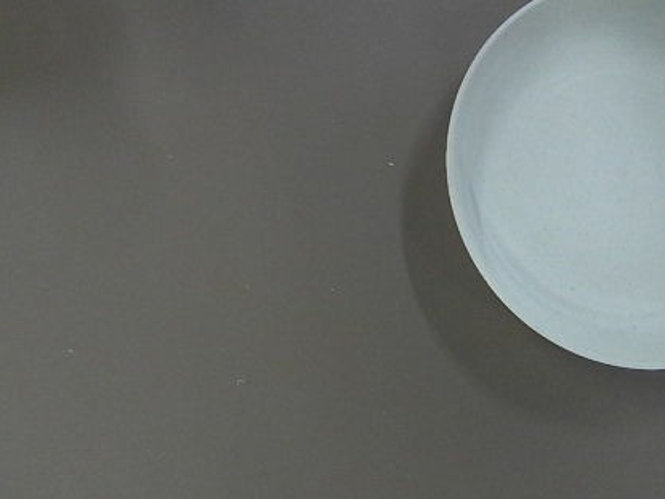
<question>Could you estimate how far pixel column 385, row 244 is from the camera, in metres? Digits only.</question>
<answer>0.378</answer>
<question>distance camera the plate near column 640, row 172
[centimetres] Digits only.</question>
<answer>39.8</answer>
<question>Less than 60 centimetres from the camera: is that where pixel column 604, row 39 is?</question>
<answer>yes</answer>
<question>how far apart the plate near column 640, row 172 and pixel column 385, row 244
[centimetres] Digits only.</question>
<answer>14.3</answer>
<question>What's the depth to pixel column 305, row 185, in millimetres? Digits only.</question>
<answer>377</answer>
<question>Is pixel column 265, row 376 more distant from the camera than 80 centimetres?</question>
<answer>no</answer>
